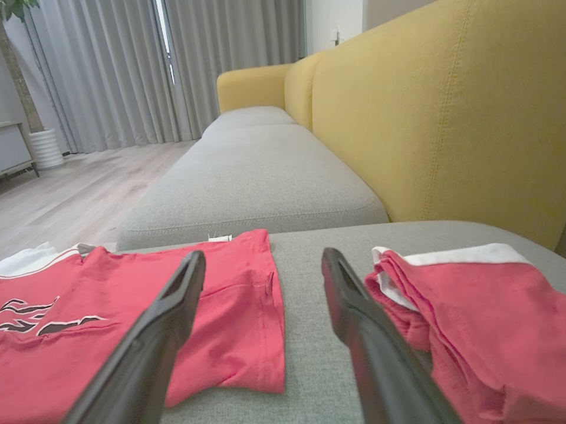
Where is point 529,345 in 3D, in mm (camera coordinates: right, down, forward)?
(142, 77, 167)

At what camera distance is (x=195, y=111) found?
3431 millimetres

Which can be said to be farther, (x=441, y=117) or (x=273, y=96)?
(x=273, y=96)

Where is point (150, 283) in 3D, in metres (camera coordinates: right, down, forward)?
(-0.140, 0.076, 0.292)

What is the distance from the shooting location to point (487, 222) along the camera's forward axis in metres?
0.531

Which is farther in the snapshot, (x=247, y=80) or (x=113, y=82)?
(x=113, y=82)

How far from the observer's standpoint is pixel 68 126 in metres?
3.326

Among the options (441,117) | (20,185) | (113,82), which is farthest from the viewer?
(113,82)

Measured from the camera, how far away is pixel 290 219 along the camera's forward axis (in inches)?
21.65

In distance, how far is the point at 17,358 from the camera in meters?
0.192

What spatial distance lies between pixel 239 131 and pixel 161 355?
1.326 m

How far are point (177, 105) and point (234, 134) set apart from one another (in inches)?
99.34

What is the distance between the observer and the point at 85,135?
11.121 feet

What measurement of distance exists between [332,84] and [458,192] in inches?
27.81

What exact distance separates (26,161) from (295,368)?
314.8 cm

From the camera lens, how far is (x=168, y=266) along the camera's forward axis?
0.327 meters

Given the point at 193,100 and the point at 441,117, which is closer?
the point at 441,117

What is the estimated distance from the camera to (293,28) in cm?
322.8

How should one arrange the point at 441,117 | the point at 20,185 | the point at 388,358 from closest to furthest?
the point at 388,358
the point at 441,117
the point at 20,185

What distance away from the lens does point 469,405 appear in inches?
5.91

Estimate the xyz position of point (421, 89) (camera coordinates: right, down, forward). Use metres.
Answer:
(0.226, -0.200, 0.505)

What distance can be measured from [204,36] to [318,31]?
1.333 metres

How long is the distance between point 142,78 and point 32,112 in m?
1.157
